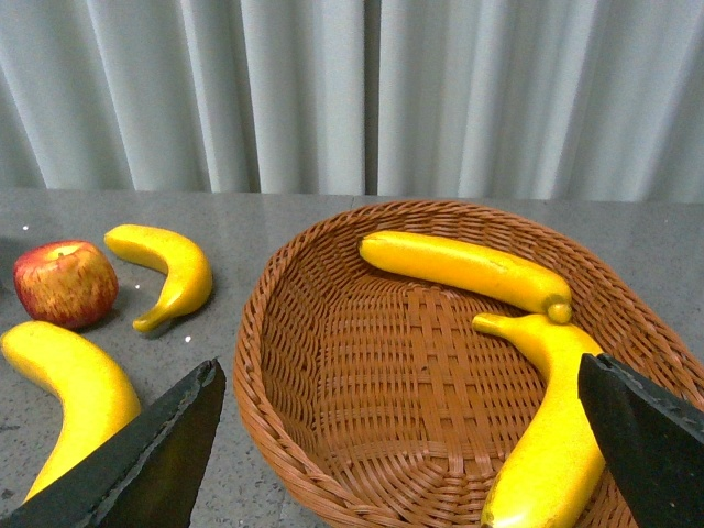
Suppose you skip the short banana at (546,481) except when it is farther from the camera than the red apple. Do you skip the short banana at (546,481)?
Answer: Yes.
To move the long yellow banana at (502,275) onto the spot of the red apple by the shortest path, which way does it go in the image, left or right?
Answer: Left.
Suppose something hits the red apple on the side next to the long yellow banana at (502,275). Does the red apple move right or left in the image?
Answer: Left.
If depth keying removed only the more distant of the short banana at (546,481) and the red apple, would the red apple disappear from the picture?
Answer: Yes.
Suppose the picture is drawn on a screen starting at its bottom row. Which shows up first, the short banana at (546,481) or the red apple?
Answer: The short banana.
